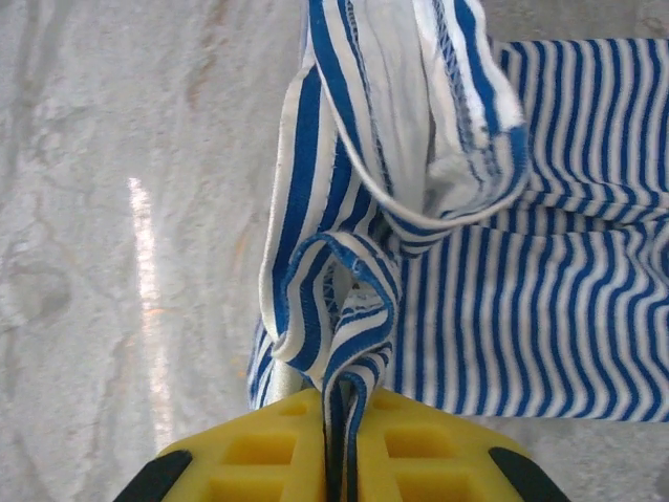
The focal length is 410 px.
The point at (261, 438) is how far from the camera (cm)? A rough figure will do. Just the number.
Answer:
7
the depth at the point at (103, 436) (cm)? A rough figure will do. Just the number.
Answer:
20
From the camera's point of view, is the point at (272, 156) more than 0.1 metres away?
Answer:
yes
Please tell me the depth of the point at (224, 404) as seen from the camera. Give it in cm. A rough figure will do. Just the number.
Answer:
20
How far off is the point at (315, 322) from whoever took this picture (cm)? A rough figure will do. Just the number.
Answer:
9
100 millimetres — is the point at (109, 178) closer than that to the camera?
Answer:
no
